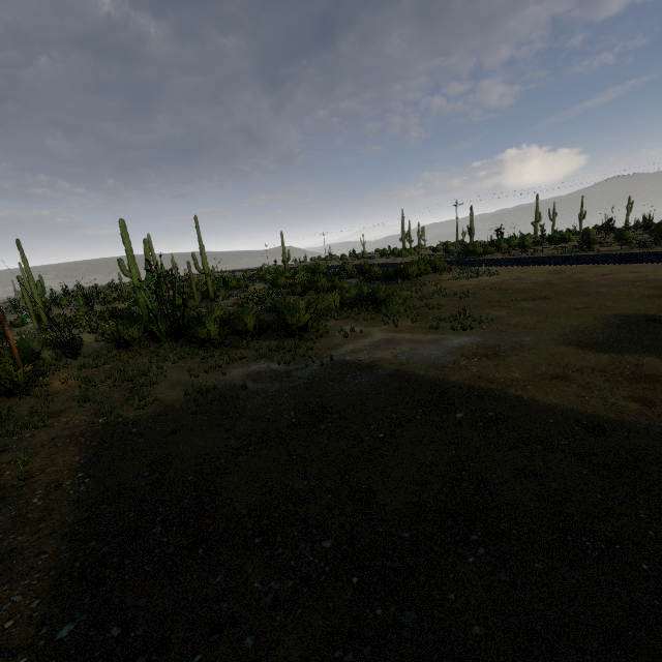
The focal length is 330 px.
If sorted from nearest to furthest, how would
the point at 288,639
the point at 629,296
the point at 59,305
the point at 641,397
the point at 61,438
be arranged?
the point at 288,639 → the point at 641,397 → the point at 61,438 → the point at 629,296 → the point at 59,305

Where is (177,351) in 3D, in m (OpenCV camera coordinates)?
(-8.03, 1.05, 17.30)

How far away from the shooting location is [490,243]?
51.5 metres

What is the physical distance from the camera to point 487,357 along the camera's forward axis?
11367 millimetres

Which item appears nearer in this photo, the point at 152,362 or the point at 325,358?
the point at 325,358

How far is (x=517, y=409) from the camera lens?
313 inches

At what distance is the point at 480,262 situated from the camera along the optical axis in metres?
39.8

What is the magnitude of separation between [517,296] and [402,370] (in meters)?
13.1

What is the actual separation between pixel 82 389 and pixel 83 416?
11.2ft

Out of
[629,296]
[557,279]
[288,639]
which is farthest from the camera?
[557,279]

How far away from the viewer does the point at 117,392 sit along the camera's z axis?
13.0 m

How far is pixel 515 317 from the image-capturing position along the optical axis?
15.9m

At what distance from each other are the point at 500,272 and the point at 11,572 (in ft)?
102

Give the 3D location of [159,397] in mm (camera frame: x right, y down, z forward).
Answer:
(-6194, 2414, 11977)

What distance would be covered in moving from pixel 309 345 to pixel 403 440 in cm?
851

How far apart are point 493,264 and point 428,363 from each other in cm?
2905

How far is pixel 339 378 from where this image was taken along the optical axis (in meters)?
11.4

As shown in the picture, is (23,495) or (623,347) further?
(623,347)

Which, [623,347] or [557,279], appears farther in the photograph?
[557,279]

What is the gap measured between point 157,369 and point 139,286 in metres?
8.24

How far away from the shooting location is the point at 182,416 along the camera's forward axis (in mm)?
10148

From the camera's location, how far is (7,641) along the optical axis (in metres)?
4.18

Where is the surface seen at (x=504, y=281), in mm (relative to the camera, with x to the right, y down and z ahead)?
(13143, -3727, 25109)
